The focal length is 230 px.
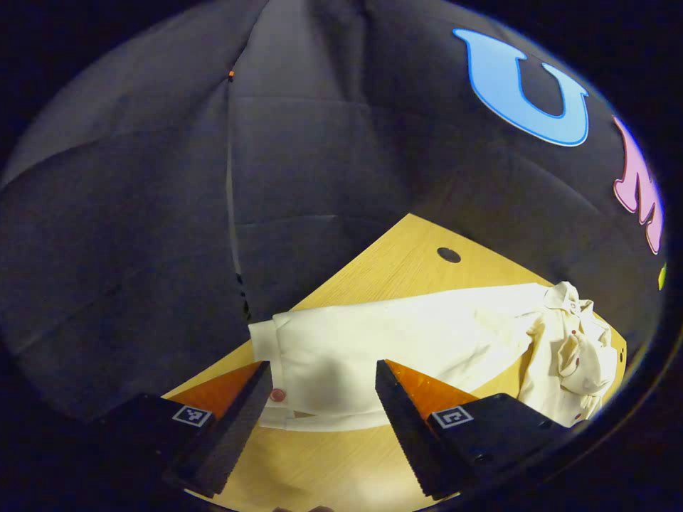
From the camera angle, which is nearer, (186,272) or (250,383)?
(250,383)

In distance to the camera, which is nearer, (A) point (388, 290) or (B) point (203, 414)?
(B) point (203, 414)

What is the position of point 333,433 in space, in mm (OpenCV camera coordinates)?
(-4, 196, 157)

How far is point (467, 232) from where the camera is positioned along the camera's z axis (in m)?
0.504

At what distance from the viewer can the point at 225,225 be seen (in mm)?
464

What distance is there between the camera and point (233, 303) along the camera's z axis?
22.61 inches

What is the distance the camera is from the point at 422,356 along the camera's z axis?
245 mm

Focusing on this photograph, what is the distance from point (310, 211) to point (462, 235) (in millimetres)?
396

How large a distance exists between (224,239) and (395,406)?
0.510 meters

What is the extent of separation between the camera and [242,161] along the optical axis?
1.351 feet

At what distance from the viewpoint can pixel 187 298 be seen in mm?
471

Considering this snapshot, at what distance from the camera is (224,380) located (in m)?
0.099

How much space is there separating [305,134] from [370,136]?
0.153 metres

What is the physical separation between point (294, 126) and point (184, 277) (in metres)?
0.475

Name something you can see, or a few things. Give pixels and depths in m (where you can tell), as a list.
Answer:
- table [398,267]: 0.388 m
- red button [277,395]

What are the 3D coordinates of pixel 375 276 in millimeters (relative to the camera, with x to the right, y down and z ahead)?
(55, 38, 362)

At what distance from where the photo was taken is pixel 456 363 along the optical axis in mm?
239

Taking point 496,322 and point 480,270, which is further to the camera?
point 480,270
